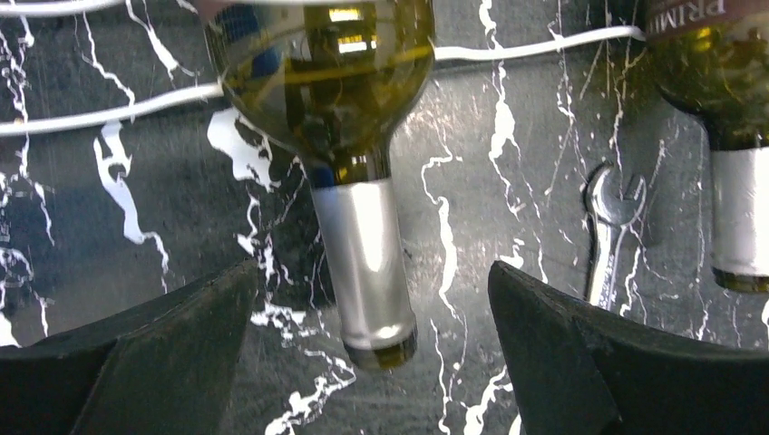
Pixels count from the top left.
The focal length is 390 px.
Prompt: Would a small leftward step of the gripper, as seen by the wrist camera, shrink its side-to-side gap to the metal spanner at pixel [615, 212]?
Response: no

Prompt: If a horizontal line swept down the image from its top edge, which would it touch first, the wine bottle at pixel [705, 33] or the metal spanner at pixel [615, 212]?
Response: the wine bottle

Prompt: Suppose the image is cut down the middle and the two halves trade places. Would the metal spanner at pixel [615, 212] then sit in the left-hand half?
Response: yes

